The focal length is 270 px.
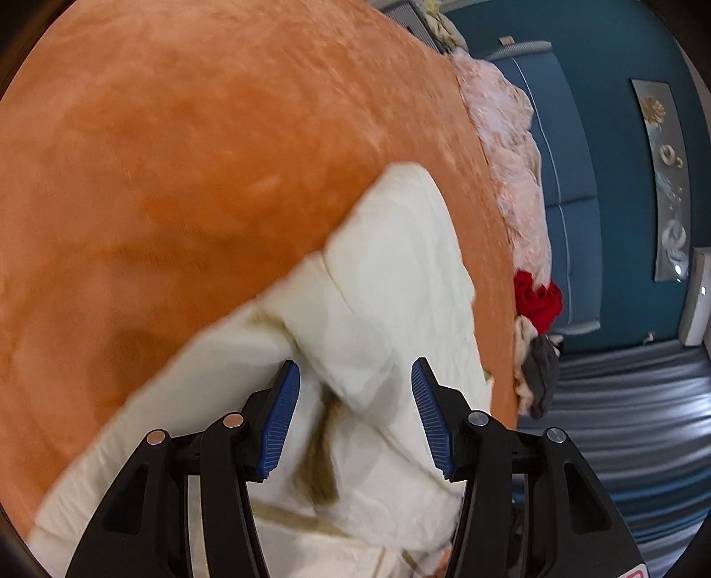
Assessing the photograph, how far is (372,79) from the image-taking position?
0.845 ft

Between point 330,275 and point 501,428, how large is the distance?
0.350 feet

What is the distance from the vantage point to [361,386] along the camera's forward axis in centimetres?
14.9

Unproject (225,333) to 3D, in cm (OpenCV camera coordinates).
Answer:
(-5.5, 1.5, 10.6)

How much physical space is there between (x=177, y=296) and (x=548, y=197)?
1.711 meters

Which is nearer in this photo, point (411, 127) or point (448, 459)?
point (448, 459)

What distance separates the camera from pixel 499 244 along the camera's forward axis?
815 millimetres

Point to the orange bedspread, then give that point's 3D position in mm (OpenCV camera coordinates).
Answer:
[200,155], at (-81, -74, 111)

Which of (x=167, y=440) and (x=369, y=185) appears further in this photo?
(x=369, y=185)

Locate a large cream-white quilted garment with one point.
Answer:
(391, 284)

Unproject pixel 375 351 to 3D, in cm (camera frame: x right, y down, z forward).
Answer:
(1.0, 3.1, 15.6)

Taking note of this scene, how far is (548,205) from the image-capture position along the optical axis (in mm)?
1240

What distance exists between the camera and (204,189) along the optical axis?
0.378 ft

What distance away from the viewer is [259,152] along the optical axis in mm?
142

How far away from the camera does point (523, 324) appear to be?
1.025m

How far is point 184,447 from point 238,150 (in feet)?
0.485

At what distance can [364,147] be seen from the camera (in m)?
0.233

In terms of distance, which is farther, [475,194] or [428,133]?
[475,194]

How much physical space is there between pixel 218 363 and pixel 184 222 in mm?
67
